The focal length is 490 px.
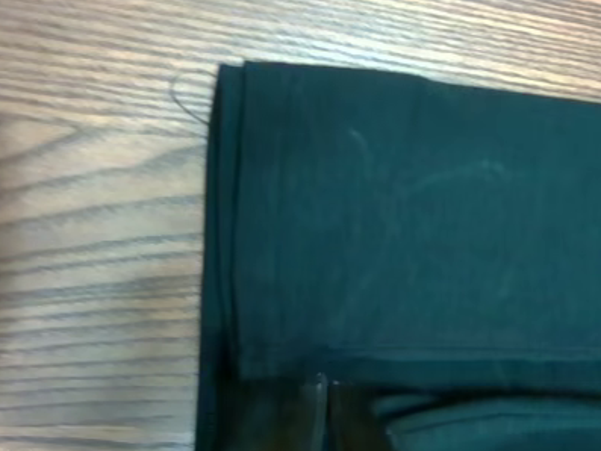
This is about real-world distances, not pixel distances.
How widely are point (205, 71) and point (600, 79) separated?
0.620 ft

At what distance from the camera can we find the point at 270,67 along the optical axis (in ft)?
0.695

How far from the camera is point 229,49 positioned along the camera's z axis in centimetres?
21.1

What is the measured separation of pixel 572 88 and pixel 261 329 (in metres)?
0.187

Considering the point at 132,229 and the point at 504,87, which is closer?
the point at 132,229

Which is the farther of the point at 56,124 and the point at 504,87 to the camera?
the point at 504,87

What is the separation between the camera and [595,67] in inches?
9.12

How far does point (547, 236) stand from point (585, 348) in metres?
0.057

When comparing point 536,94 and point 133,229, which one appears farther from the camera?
point 536,94

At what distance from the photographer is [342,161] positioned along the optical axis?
21.5 centimetres

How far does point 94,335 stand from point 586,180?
232mm

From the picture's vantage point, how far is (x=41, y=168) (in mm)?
201

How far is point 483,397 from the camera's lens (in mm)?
220

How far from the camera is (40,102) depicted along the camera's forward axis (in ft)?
0.661

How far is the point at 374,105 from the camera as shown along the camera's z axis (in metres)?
0.217

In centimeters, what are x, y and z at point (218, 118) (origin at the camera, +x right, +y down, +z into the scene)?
(-3.4, -4.5, 20.9)

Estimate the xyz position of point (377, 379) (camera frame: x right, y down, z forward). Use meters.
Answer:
(0.034, 0.068, 0.214)

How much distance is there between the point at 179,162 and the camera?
0.681ft

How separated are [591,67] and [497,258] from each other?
10.6cm

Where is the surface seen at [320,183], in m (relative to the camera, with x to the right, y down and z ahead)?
(0.009, -0.018, 0.214)
